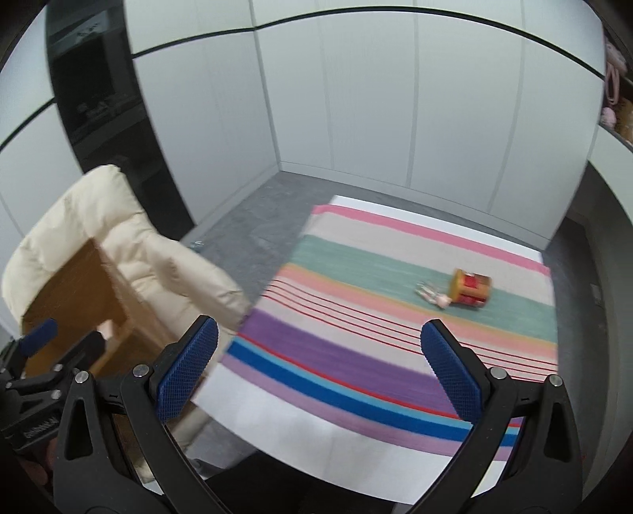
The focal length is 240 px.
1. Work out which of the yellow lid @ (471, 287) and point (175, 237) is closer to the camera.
The yellow lid @ (471, 287), by the look of it.
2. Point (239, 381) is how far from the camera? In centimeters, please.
I'd say 31.1 cm.
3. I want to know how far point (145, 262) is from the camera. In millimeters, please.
It's 496 mm away.
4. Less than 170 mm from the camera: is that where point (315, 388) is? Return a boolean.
False
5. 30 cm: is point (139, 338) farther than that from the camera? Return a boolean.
False
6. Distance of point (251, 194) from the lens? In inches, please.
Maybe 59.3 in.
